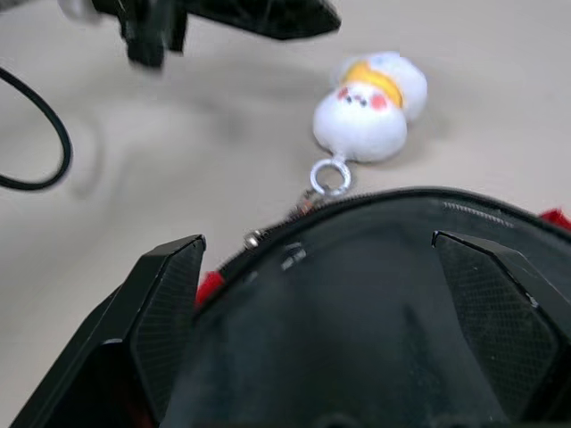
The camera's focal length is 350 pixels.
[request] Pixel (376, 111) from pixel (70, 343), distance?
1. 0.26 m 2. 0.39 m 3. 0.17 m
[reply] 3.
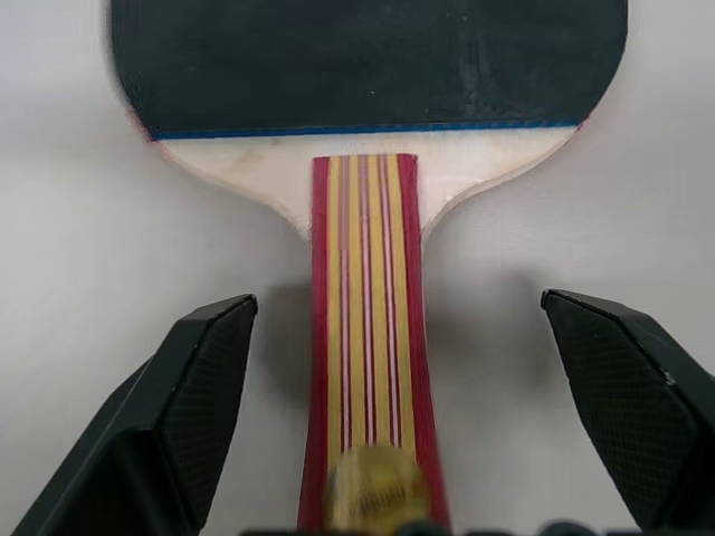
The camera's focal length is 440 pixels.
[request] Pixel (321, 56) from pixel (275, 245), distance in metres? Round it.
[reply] 0.06 m.
